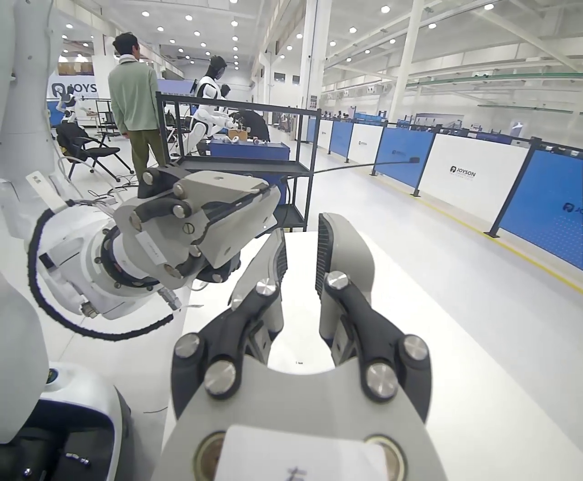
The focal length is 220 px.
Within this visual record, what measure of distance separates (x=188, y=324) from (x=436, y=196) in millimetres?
4065

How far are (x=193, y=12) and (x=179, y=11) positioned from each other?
0.36 m

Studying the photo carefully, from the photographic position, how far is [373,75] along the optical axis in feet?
18.75

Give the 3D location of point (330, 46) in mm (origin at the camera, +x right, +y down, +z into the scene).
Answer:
(1101, -5502, 6372)

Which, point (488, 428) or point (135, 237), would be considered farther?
point (488, 428)

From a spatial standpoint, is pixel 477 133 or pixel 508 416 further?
pixel 477 133

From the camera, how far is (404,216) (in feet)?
10.13

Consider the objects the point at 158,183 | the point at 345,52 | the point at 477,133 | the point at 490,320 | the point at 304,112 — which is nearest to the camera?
the point at 158,183

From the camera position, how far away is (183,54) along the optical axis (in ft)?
19.59

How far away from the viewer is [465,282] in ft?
6.16

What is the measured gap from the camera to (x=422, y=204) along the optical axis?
11.910 feet

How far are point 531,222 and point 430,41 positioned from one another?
5158mm

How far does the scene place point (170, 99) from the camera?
3.358 feet

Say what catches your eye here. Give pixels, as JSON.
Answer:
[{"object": "zip tie", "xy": [354, 166]}]

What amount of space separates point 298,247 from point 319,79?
16.862ft

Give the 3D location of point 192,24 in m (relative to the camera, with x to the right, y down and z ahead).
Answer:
(-2.817, -5.537, 5.482)

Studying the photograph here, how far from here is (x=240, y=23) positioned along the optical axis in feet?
18.93

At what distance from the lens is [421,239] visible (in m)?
2.51
